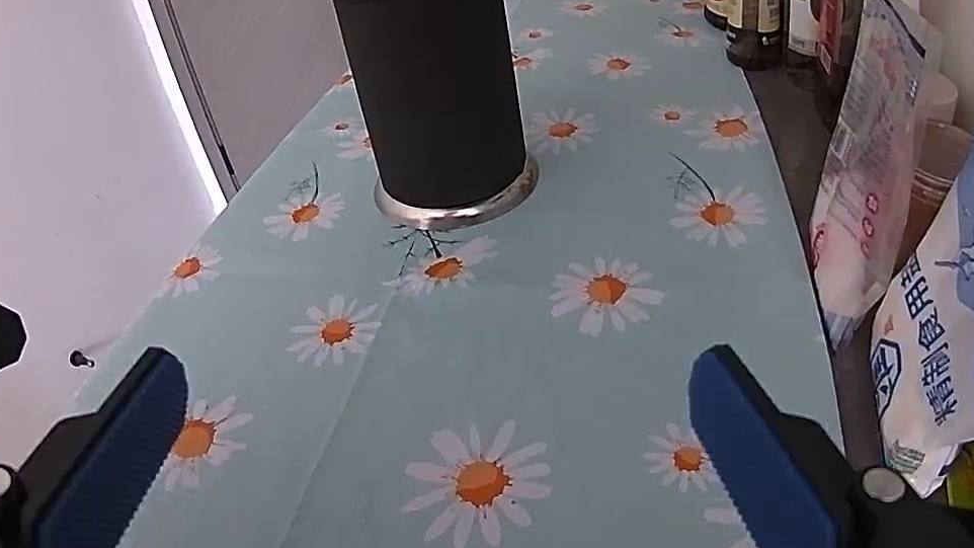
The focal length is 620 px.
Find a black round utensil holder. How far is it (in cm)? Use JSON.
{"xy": [430, 49], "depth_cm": 35.6}
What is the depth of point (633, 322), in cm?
31.0
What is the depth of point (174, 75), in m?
1.74
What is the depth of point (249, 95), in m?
1.73
